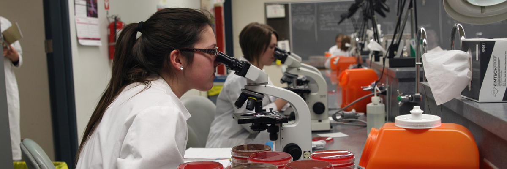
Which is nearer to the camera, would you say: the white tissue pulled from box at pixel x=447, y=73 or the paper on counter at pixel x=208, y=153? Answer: The white tissue pulled from box.
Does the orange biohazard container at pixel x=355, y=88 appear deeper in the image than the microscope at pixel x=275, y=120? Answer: Yes.
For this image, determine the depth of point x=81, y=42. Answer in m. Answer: 2.14m.
